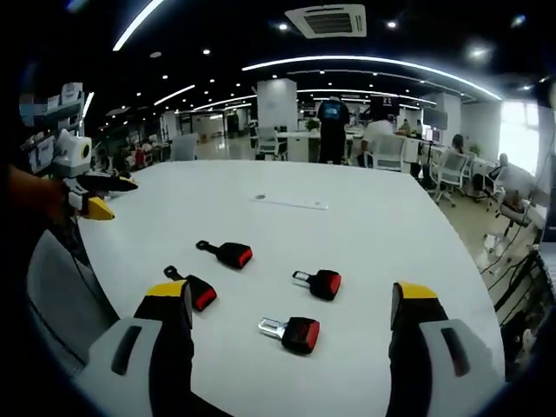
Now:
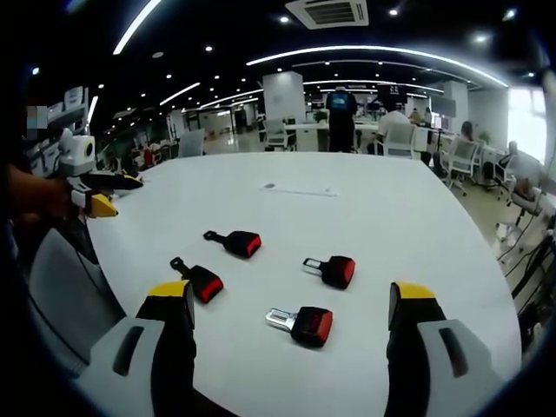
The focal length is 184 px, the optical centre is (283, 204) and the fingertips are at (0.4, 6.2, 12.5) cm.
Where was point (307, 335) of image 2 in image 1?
[297, 343]
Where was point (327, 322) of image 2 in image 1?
[314, 331]
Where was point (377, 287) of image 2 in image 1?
[363, 299]
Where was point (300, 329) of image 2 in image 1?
[289, 337]
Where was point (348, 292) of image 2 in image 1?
[335, 303]
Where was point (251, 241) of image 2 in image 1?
[243, 252]
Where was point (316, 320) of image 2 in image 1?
[305, 329]
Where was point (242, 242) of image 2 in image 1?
[234, 254]
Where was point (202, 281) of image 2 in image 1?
[196, 290]
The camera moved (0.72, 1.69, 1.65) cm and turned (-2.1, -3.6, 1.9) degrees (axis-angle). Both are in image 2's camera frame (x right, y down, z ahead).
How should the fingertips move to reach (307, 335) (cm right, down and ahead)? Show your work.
Match in image 1: (297, 343)
Lens distortion: too large to triangulate
Estimated depth ≈ 18.5 cm
Right of the camera ≈ 3.0 cm
Down from the camera ≈ 16.4 cm
Offset = (right, down, depth) - fingertips = (3.0, 16.4, 18.5) - (0.4, 6.2, 12.5) = (2.6, 10.2, 6.0) cm
Between the fingers? no
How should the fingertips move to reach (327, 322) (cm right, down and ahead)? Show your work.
Match in image 1: (314, 331)
Lens distortion: too large to triangulate
Estimated depth ≈ 20.0 cm
Right of the camera ≈ 5.7 cm
Down from the camera ≈ 15.5 cm
Offset = (right, down, depth) - fingertips = (5.7, 15.5, 20.0) - (0.4, 6.2, 12.5) = (5.3, 9.3, 7.5) cm
Between the fingers? no
